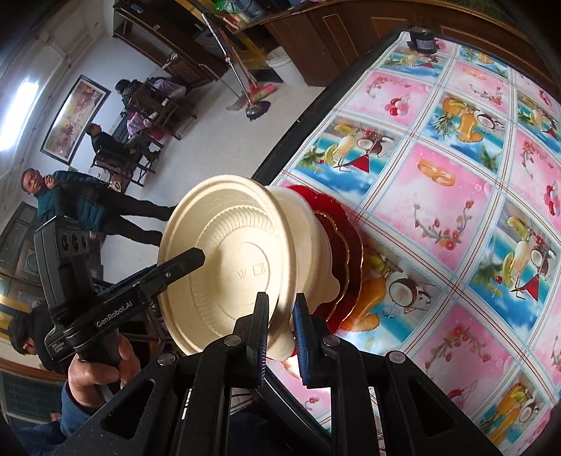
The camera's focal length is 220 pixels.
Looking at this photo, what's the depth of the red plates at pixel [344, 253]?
22 centimetres
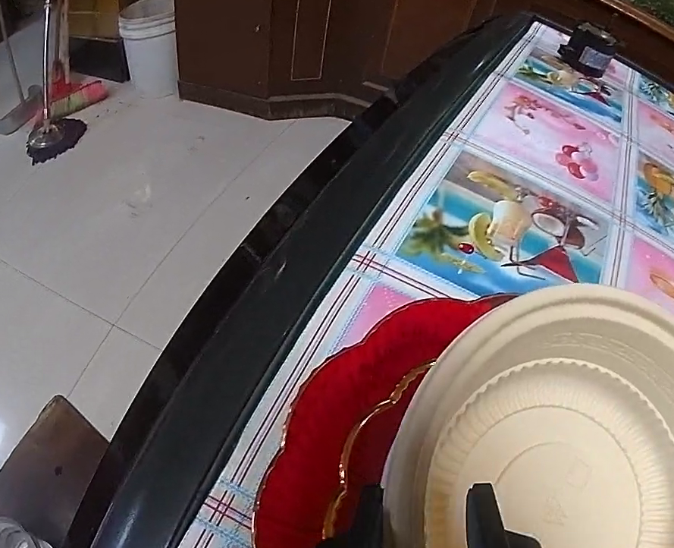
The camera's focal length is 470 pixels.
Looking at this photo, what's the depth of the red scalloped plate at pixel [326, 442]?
16 centimetres
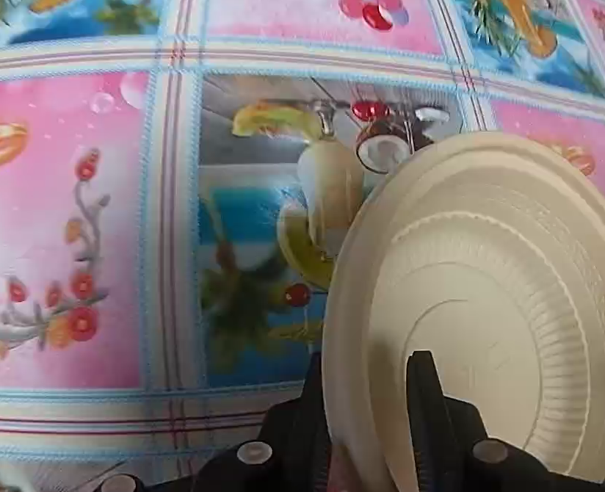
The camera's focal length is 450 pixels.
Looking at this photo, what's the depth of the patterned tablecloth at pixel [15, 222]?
15 centimetres
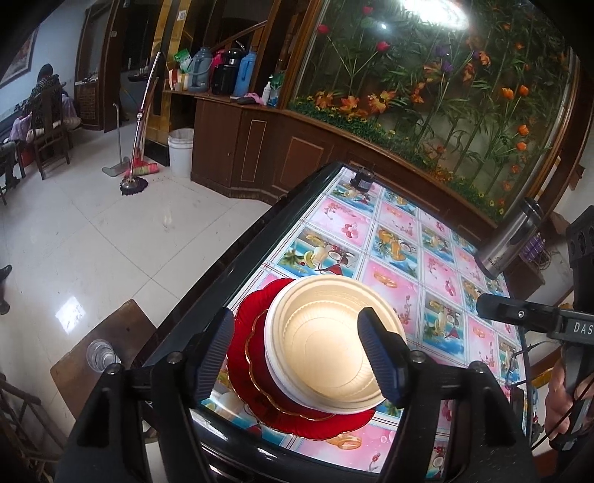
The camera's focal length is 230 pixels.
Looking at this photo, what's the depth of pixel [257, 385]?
21 centimetres
